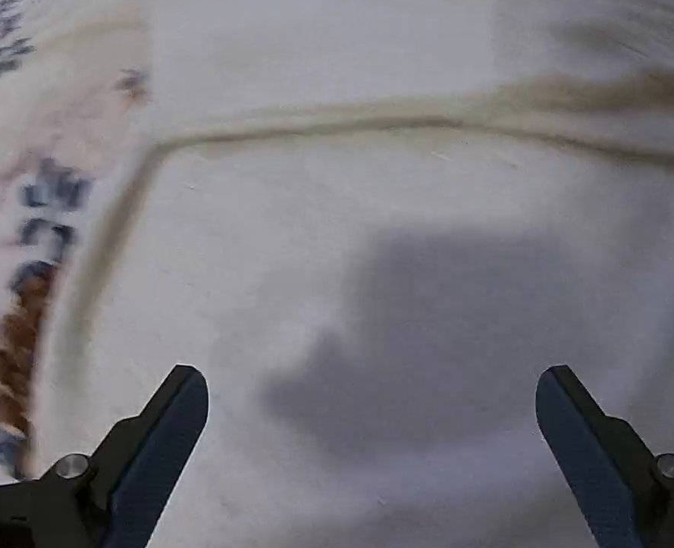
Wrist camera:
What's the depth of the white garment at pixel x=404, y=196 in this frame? 255 mm
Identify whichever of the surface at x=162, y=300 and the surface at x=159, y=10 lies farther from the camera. the surface at x=159, y=10
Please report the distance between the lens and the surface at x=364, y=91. 278 mm
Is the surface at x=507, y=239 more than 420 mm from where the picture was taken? no
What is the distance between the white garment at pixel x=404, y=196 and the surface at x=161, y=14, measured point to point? 258 mm
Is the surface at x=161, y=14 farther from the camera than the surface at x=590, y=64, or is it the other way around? the surface at x=161, y=14
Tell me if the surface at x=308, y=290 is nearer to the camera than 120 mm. no
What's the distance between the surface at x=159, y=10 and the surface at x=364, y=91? 201 mm
